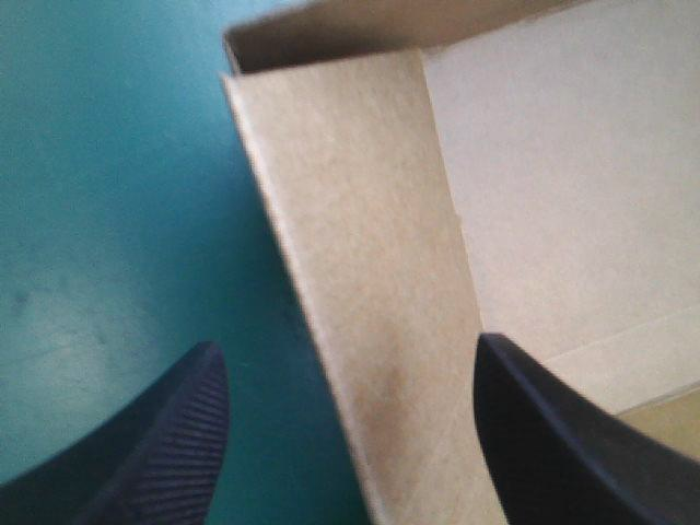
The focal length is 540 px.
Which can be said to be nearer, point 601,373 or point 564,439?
point 564,439

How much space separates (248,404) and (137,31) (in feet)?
0.509

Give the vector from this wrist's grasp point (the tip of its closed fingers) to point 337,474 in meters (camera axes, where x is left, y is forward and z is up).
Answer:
(0.005, 0.122, -0.075)

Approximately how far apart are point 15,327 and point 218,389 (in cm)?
14.7

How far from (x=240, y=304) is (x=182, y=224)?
40mm

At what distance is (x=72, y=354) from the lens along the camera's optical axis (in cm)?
21.8

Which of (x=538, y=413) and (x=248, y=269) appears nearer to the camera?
(x=538, y=413)

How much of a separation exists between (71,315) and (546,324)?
199mm

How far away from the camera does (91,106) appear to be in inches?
8.09

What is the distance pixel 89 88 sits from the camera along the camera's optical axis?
0.671 feet

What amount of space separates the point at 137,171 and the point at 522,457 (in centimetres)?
17.4

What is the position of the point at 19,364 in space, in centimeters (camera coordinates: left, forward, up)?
(12.9, 21.6, -5.1)

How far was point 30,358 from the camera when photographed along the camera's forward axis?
0.709 feet

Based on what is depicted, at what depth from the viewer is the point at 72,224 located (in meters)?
0.210

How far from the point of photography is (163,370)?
0.734 ft

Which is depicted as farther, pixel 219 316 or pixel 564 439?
pixel 219 316

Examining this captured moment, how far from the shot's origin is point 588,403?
88mm

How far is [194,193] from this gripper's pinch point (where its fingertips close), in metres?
0.123

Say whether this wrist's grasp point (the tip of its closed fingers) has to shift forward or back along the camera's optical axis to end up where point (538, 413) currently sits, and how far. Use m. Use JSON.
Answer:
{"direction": "back", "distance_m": 0.034}

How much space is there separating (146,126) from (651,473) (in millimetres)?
196

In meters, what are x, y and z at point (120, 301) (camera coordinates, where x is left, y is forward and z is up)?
(0.090, 0.217, -0.026)

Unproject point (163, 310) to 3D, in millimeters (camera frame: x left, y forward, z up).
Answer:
(74, 220, -30)

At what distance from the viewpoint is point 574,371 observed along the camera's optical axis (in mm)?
246

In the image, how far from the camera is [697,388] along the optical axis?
0.255m

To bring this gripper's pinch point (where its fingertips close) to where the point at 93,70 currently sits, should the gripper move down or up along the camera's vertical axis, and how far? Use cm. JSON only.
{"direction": "up", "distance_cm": 9.3}
